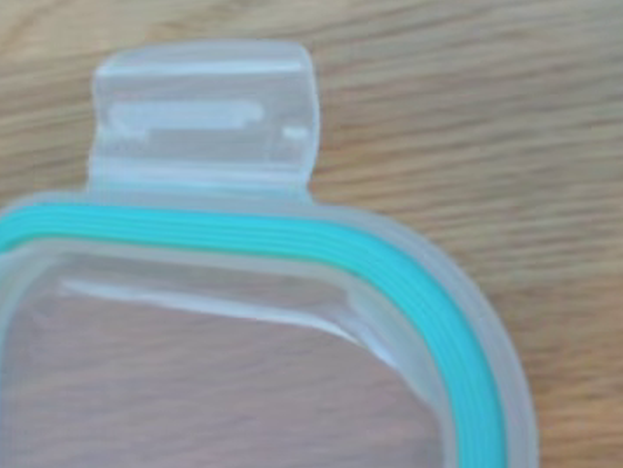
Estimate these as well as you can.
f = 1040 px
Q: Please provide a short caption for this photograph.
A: Clear plastic lid on wood
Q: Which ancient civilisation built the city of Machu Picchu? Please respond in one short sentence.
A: Machu Picchu was built by the Inca civilisation.
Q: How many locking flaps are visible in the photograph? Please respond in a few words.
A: One flap
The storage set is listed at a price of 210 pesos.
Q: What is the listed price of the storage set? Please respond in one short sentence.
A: The storage set is listed at 210 pesos.
Q: Could you check if the point at x=566, y=451 is closer to the camera than 5 in? Reply YES or NO.
A: NO
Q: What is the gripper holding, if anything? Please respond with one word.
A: Nothing
